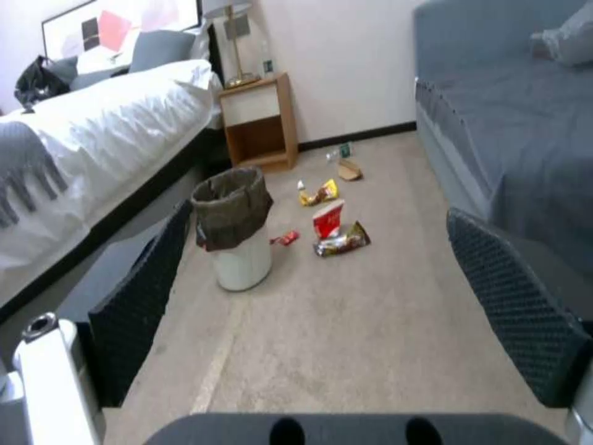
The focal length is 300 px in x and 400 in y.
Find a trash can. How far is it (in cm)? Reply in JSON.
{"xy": [231, 203], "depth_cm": 91.1}
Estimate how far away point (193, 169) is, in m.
1.802
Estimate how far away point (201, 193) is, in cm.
106.8
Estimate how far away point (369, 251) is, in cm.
104.6
